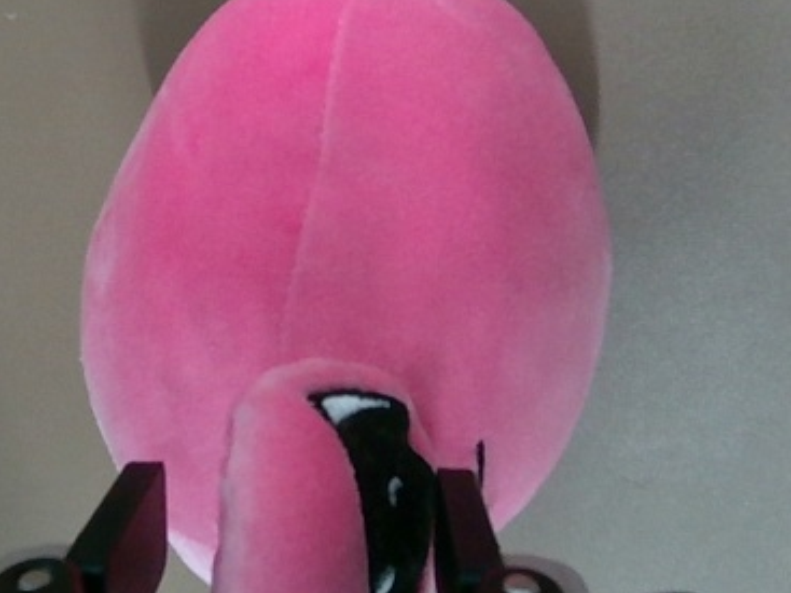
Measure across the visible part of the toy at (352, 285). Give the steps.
Real span ≈ 16.0 cm
Endpoints: (202, 576), (501, 0)
Span in the image = √((501 − 202)² + (576 − 0)²) = 649 px
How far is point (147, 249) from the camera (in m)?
0.190
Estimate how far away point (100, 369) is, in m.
0.202
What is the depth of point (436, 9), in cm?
20.1
